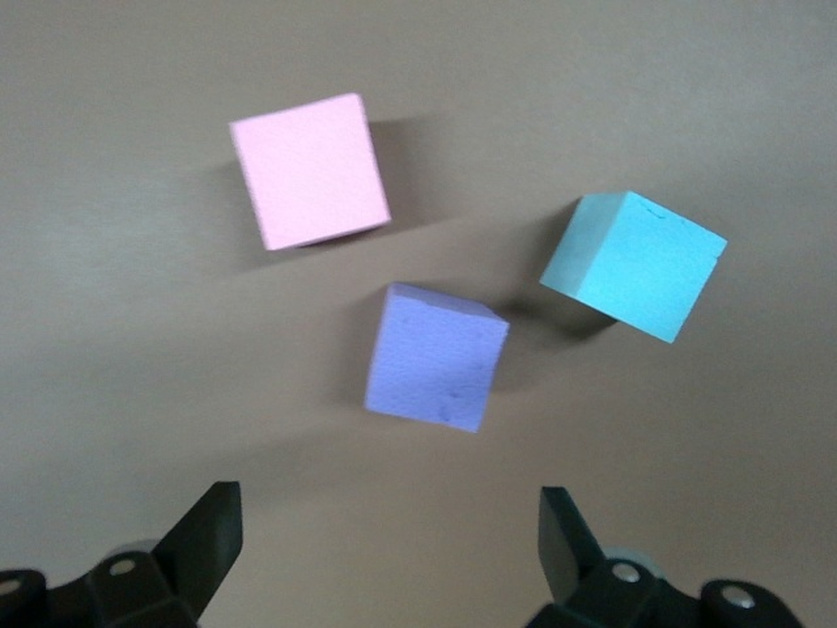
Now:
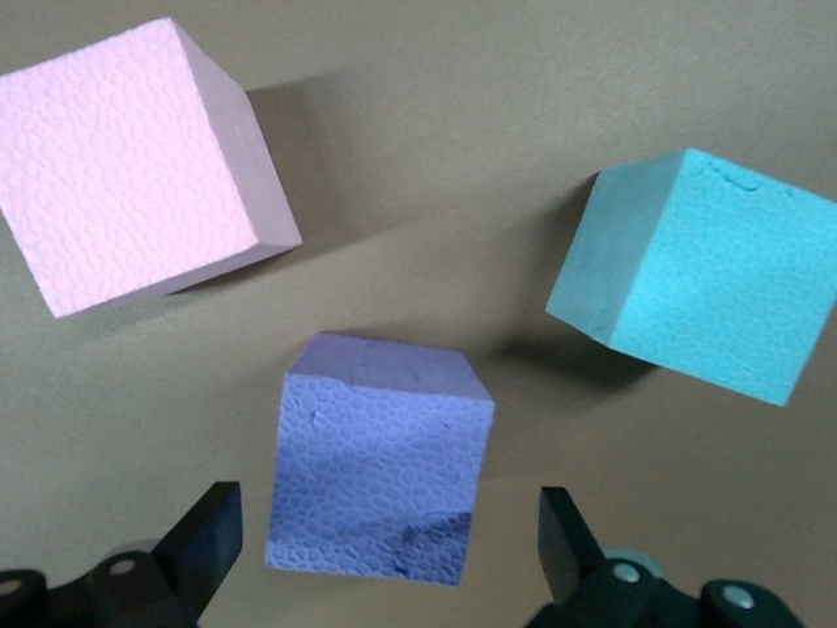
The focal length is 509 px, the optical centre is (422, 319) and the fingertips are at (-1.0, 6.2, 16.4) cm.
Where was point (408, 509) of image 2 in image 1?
[452, 382]
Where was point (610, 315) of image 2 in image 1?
[578, 282]
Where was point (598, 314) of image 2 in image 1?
[571, 281]
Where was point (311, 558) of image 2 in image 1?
[393, 405]
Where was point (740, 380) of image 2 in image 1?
[648, 325]
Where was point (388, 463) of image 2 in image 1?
[444, 353]
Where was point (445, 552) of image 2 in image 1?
[471, 410]
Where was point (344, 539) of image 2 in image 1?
[414, 396]
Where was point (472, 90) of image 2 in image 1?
[508, 136]
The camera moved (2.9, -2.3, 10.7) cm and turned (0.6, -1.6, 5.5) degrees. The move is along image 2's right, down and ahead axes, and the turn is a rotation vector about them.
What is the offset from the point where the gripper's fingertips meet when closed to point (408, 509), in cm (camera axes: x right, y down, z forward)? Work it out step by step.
Same point in image 1: (452, 382)
Lens distortion: small
Without the rotation = (452, 382) rotated by (-0.6, 1.6, -5.5) degrees = (473, 384)
Shift in y = 384 − 509 = -125 px
Pixels from centre = 384 − 319 = 65 px
Depth = (focal length × move down − pixels from centre × move ahead) ÷ shift = (509 × (-2.3) − 65 × 10.7) ÷ (-125) = (-1170.7 − 695.5) ÷ (-125) = -1866.2 ÷ (-125) = 14.9 cm
Right of the camera = (x − centre x) × depth ÷ focal length = (408 − 422) × 14.9 ÷ 509 = -0.4 cm
Down from the camera = (y − centre y) × depth ÷ focal length = (509 − 319) × 14.9 ÷ 509 = 5.6 cm
Offset = (right, down, depth) − fingertips = (-0.4, 5.6, 14.9) − (-1.0, 6.2, 16.4) = (0.6, -0.6, -1.5) cm
Between the fingers? yes
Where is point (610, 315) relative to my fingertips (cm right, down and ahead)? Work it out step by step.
Same point in image 1: (578, 282)
Lens distortion: small
Without the rotation = (578, 282) rotated by (-0.6, 1.6, -5.5) degrees = (589, 271)
Shift in y = 271 − 315 = -44 px
Pixels from centre = 271 − 319 = -48 px
Depth = (focal length × move down − pixels from centre × move ahead) ÷ shift = (509 × (-2.3) − (-48) × 10.7) ÷ (-44) = (-1170.7 − (-513.6)) ÷ (-44) = -657.1 ÷ (-44) = 14.9 cm
Right of the camera = (x − centre x) × depth ÷ focal length = (610 − 422) × 14.9 ÷ 509 = 5.5 cm
Down from the camera = (y − centre y) × depth ÷ focal length = (315 − 319) × 14.9 ÷ 509 = -0.1 cm
Offset = (right, down, depth) − fingertips = (5.5, -0.1, 14.9) − (-1.0, 6.2, 16.4) = (6.5, -6.3, -1.5) cm
Between the fingers? no
